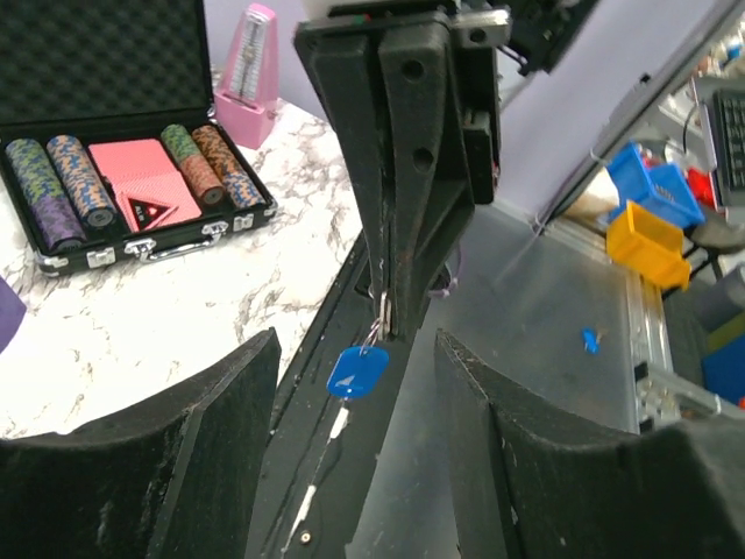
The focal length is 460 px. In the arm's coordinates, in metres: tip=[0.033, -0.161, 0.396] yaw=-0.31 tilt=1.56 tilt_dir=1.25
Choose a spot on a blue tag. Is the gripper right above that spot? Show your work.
Blue tag: at (361, 366)
Spot straight below the gripper: (233, 545)
Offset right in the picture ≈ 0.017 m
Offset up in the picture ≈ 0.019 m
Picture right, in the arm's axes = (cos(yaw), sin(yaw)) = (cos(-0.31), sin(-0.31)) = (0.952, -0.305)
Picture up, in the arm's axes = (-sin(yaw), cos(yaw)) = (0.305, 0.952)
Move = offset right × picture right + offset up × picture up = 0.017 × (0.952, -0.305) + 0.019 × (0.305, 0.952) = (0.022, 0.013) m
Goal = tip + move = (0.033, -0.161) + (0.022, 0.013) = (0.055, -0.148) m
Distance to move = √(0.022² + 0.013²) = 0.026 m
Lined up (within 0.02 m)? 0.026 ≥ 0.02, so no
